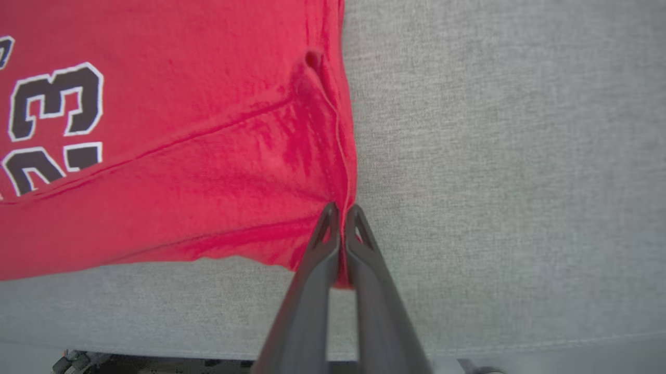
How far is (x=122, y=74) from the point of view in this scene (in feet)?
0.46

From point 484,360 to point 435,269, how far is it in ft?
0.18

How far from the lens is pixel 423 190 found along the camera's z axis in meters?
0.13

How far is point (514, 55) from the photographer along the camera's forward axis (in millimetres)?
119

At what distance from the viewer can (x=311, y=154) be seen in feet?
0.41

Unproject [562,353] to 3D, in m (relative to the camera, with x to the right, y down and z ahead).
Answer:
(0.117, 0.086, 0.124)

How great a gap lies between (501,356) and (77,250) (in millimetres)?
246

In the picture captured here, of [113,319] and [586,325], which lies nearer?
[586,325]

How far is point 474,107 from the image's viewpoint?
12.2 centimetres

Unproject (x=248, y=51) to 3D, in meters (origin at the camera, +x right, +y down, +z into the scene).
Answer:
(-0.043, -0.069, 0.129)

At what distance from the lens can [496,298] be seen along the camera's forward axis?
0.12 m

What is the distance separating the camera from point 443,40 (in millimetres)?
123

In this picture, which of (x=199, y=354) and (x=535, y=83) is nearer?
(x=535, y=83)

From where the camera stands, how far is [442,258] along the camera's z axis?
12.7 cm

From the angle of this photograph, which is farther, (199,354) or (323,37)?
(199,354)

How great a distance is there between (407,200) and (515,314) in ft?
0.26

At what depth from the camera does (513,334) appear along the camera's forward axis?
125mm

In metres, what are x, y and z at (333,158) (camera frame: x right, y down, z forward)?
(0.001, -0.013, 0.122)

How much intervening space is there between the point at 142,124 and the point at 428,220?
16.0 centimetres

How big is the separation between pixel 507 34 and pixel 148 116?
0.19 metres

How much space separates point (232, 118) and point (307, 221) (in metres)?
0.07
